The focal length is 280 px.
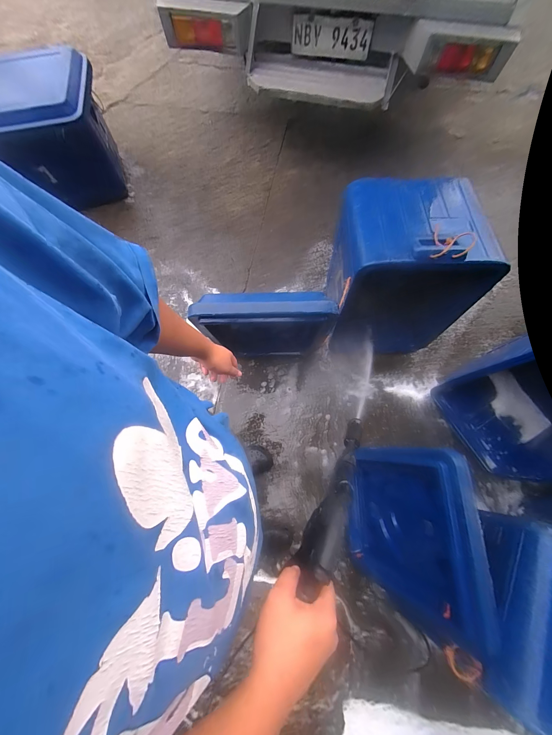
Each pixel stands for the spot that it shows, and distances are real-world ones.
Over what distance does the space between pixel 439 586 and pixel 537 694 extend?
0.236 m

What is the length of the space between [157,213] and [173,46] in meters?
0.803

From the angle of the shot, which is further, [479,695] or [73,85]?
[73,85]

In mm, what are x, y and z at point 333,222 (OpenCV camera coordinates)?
(332, -841, 1619)

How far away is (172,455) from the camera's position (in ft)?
0.701

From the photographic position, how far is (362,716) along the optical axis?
1.157 metres

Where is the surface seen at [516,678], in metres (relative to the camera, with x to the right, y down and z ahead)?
(0.542, 0.701, 0.629)

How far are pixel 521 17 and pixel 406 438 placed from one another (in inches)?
74.34

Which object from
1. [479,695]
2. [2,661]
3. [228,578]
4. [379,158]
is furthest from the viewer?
[379,158]

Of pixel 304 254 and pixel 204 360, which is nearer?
pixel 204 360

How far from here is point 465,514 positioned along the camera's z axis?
0.697m

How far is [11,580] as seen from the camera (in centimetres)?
11.2

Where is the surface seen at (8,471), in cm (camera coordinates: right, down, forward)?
(-11.0, 4.3, 11.4)

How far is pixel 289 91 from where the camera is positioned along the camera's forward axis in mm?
1490

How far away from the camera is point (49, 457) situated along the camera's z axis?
128 mm

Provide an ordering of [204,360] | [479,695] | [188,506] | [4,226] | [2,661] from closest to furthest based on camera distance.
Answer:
[2,661], [4,226], [188,506], [204,360], [479,695]

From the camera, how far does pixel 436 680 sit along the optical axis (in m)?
1.208

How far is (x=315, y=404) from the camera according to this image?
4.618 feet

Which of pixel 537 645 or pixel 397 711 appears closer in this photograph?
pixel 537 645

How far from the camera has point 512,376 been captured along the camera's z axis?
136.4 centimetres

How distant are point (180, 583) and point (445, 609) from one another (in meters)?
0.908

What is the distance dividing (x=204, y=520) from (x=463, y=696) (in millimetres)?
1692

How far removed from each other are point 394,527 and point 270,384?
0.795 metres
